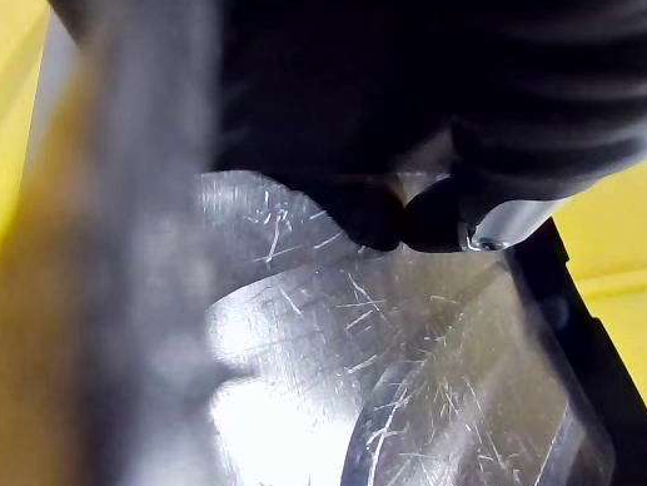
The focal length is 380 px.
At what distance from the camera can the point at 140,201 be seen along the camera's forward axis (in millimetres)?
92

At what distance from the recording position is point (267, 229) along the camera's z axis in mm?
88

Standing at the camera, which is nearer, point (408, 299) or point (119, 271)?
point (119, 271)

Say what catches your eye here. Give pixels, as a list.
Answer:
- scratched glossy housing (403, 391)

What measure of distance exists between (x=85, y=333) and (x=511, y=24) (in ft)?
0.34

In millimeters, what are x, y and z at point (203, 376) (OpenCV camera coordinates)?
(-20, 22, 62)

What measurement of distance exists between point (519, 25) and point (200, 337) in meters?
0.09

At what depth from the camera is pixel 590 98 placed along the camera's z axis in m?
0.08

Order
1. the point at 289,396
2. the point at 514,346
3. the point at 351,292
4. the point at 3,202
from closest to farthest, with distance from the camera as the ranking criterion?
the point at 3,202 → the point at 289,396 → the point at 351,292 → the point at 514,346

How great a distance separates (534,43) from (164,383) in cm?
9.0

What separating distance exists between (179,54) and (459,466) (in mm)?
127

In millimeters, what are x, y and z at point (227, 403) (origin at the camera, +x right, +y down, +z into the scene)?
(-18, 29, 67)

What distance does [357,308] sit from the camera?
9.9cm

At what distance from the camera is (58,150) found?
0.09 metres

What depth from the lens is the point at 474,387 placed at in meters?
0.11

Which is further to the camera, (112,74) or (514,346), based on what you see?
(514,346)

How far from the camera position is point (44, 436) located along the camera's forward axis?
39 millimetres

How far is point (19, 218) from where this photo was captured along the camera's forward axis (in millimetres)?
48
